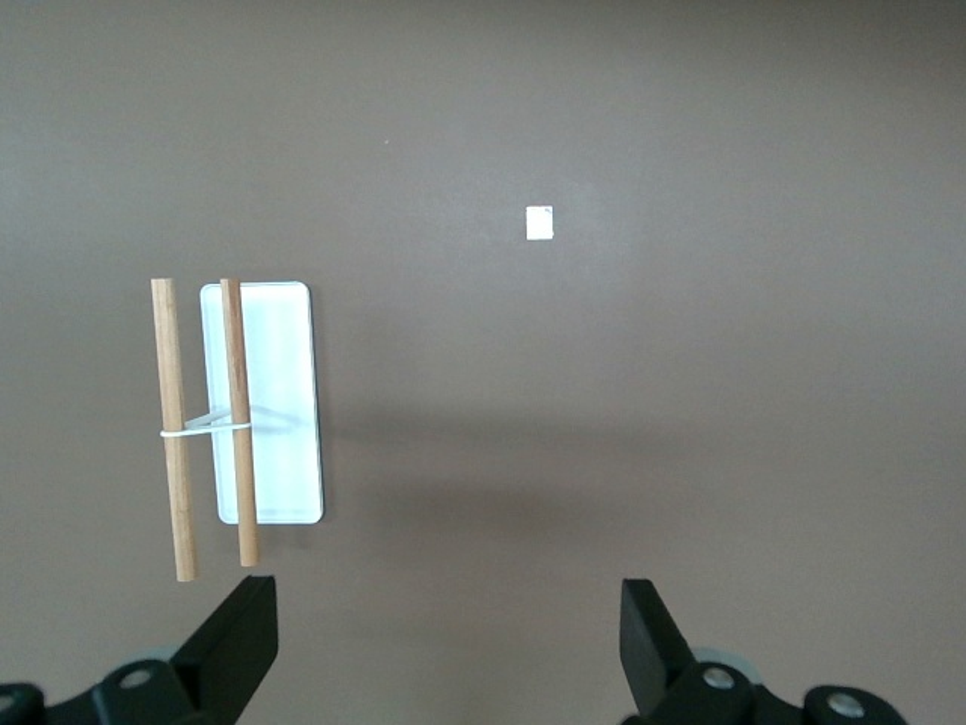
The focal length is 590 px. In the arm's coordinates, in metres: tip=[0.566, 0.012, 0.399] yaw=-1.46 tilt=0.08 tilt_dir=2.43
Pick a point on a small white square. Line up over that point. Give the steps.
Small white square: at (542, 224)
Going straight down, the gripper lands at: (502, 374)
Error right in the image ≈ 0.041 m
Error up in the image ≈ 0.139 m
Image right, in the arm's axes = (cos(yaw), sin(yaw)) = (cos(-1.46), sin(-1.46)) = (0.111, -0.994)
Image up, in the arm's axes = (-sin(yaw), cos(yaw)) = (0.994, 0.111)
Move = error right × image right + error up × image up = 0.041 × (0.111, -0.994) + 0.139 × (0.994, 0.111) = (0.143, -0.025) m
Target = tip + move = (0.566, 0.012) + (0.143, -0.025) = (0.709, -0.013) m
Length of the move = √(0.143² + (-0.025)²) = 0.145 m
Lined up already (within 0.02 m)? 0.145 ≥ 0.02, so no
